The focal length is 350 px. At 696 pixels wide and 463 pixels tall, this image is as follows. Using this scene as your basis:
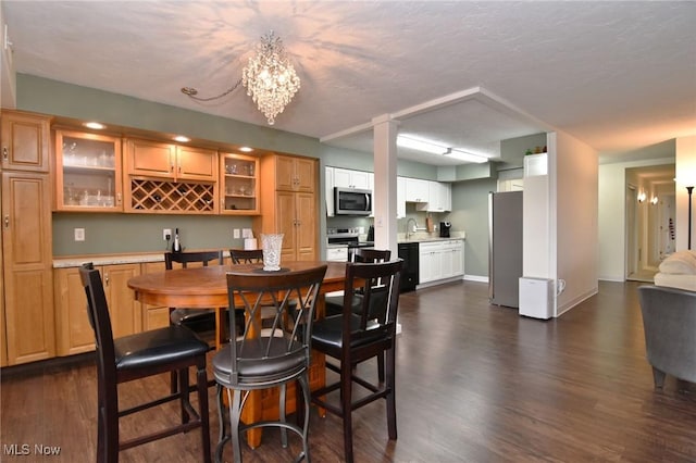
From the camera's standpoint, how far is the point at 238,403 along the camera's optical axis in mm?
1572

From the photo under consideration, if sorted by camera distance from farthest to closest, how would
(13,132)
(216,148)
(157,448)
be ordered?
(216,148), (13,132), (157,448)

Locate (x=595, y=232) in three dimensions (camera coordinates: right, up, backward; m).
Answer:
(4.30, -0.01, -6.00)

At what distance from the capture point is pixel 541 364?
2998mm

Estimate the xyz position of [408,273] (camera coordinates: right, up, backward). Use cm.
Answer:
(107, -74, -613)

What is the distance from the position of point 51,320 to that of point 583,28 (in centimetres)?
472

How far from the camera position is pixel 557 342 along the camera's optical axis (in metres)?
3.54

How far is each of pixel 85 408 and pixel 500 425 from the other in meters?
2.74

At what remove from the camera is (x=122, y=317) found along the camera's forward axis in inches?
133

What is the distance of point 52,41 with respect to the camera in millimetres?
2377

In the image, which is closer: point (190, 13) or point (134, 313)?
point (190, 13)

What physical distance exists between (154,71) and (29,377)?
2.73m

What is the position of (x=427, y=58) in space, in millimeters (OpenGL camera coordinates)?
(610, 1323, -2633)

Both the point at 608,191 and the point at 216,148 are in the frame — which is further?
the point at 608,191

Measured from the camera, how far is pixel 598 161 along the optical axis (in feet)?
21.3

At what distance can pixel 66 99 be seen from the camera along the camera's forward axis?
3.03 m

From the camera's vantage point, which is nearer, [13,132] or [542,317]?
[13,132]

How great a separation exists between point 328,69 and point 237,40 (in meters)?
0.74

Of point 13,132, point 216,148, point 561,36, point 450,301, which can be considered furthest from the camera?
point 450,301

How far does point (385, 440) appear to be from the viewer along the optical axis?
6.43 ft

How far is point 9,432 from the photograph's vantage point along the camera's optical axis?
2080 mm

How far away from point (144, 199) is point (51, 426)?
2.33 meters

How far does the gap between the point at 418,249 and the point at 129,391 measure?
15.6 ft
